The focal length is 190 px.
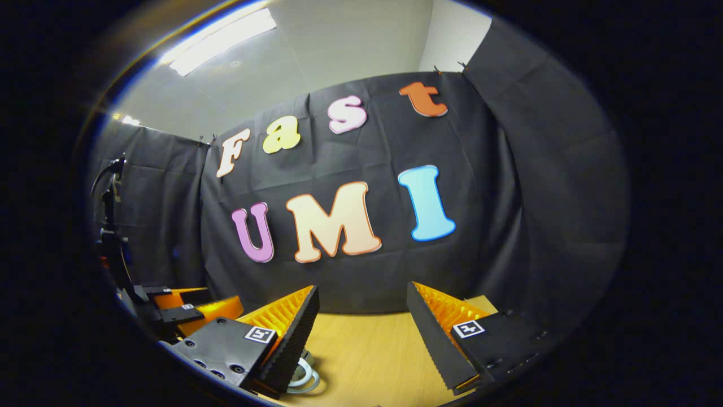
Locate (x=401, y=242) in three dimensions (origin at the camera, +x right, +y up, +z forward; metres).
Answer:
(0.149, -0.148, 0.652)

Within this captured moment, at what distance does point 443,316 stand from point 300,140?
924mm

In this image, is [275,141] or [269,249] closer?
[269,249]

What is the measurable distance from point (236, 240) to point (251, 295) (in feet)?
1.181

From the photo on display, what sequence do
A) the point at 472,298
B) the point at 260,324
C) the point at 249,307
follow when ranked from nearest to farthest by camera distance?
1. the point at 260,324
2. the point at 472,298
3. the point at 249,307

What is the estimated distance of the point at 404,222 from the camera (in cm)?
66.2

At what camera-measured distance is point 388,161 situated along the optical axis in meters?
0.717

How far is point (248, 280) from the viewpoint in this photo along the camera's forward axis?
0.751 m

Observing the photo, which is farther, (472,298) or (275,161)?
(275,161)

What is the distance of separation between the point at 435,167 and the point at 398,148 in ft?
0.590

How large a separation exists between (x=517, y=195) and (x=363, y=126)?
0.807 metres

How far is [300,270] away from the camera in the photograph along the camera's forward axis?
709mm

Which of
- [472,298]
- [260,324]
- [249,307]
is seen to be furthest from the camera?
[249,307]

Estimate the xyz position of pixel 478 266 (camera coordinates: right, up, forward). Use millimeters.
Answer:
(483, -277, 603)

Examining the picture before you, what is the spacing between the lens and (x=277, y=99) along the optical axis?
1343 mm

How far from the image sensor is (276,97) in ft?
4.413

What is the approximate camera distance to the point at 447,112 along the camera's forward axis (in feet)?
2.264

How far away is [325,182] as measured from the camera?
73.9 centimetres

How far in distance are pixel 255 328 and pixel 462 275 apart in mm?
749

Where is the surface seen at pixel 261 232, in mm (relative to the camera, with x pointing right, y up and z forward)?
(-470, -131, 746)

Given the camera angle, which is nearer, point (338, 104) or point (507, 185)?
point (507, 185)

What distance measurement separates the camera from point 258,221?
75.5 centimetres

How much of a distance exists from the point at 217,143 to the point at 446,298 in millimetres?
1575
